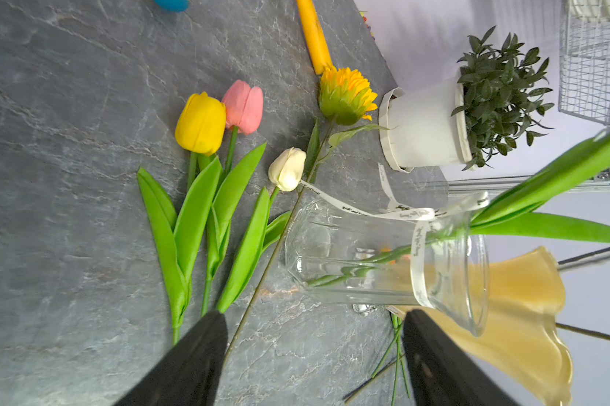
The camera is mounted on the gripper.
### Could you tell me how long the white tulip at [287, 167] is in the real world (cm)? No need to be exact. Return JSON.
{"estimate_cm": 4}

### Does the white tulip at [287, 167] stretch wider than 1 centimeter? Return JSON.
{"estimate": true}

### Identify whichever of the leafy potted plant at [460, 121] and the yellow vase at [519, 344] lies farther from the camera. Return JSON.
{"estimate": "leafy potted plant"}

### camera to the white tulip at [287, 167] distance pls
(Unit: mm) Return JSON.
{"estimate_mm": 250}

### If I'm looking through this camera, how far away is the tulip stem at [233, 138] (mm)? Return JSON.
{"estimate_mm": 224}

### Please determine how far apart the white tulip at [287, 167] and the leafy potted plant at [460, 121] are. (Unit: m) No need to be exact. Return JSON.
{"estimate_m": 0.28}

